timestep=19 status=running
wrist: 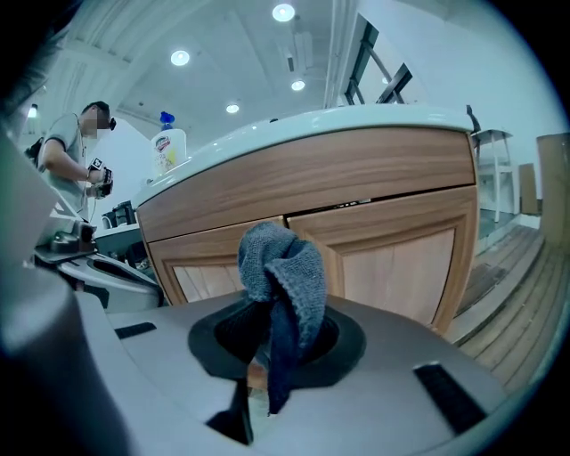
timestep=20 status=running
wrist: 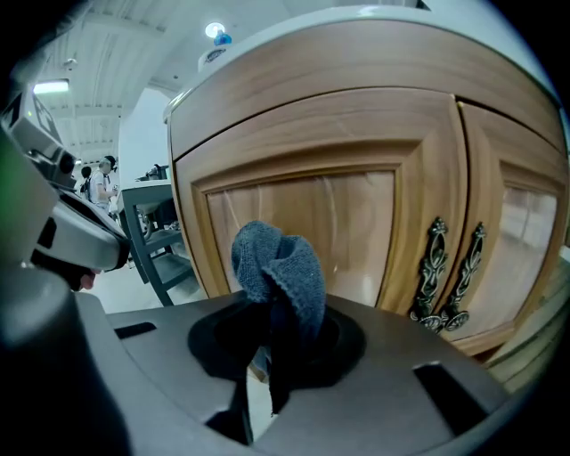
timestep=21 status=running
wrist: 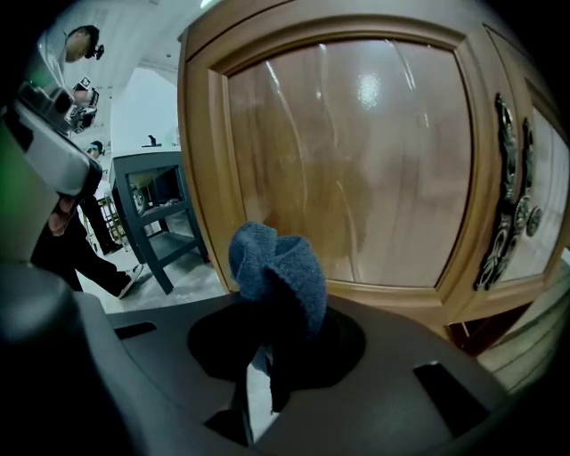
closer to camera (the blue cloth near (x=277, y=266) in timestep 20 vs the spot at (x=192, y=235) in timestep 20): the blue cloth near (x=277, y=266) in timestep 20
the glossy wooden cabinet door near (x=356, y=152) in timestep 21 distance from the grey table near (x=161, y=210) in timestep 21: 87 centimetres
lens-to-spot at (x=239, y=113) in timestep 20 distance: 9 centimetres
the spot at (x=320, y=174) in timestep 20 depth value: 8 centimetres
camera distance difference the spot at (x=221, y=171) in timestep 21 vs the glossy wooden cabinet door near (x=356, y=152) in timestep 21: 3 centimetres
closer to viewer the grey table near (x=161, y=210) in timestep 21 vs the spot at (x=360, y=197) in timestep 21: the spot at (x=360, y=197) in timestep 21
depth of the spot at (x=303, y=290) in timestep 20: 7 centimetres
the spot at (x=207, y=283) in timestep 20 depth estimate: 18 centimetres
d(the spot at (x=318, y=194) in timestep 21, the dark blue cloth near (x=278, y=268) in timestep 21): 5 centimetres
